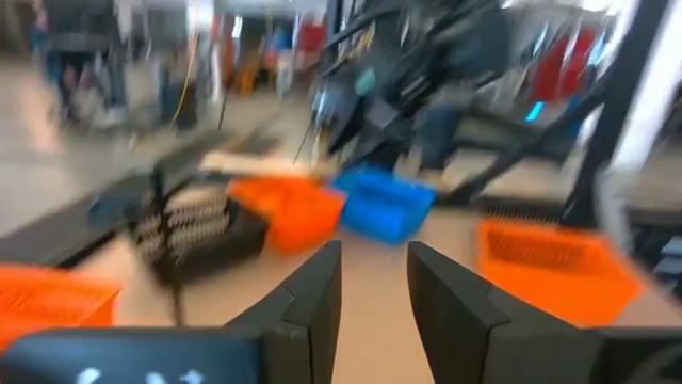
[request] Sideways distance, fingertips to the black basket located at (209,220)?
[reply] Left by 201 mm.
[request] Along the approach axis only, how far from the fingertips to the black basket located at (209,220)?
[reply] 346 mm.
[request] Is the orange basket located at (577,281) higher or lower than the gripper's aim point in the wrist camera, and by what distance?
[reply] Down by 147 mm.
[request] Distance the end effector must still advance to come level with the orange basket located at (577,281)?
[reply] 204 mm.
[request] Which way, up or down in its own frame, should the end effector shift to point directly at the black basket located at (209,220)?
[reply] Down.
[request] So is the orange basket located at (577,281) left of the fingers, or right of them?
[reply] Right.
